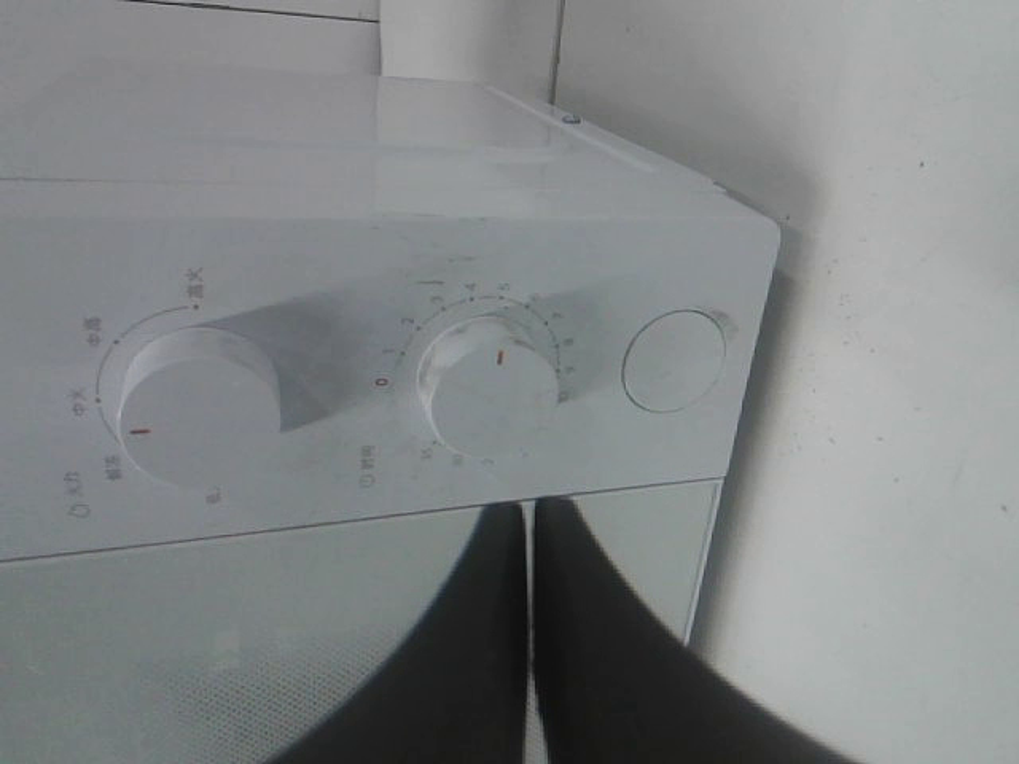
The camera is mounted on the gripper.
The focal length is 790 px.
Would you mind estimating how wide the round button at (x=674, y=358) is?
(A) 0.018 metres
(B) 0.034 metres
(B) 0.034 metres
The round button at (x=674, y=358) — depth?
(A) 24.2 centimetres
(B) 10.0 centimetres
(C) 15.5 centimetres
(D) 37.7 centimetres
(A) 24.2 centimetres
